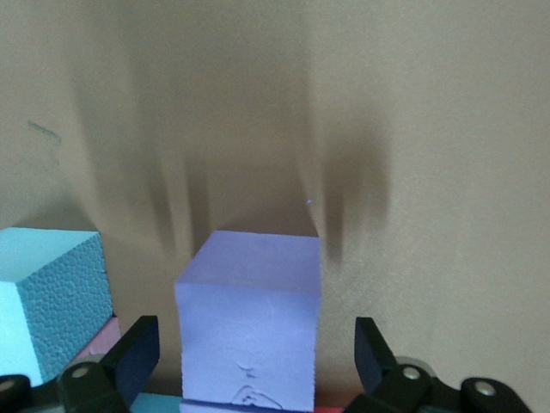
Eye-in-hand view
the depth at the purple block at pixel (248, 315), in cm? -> ~13.4 cm.
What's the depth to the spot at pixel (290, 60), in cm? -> ~15.7 cm.
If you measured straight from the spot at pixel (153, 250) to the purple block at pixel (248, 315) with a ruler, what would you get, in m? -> ~0.089 m.
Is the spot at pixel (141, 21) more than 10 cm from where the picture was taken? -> Yes.
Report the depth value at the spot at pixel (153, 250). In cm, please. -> ~19.6 cm.
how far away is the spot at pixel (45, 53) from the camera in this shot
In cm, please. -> ~16.8 cm.
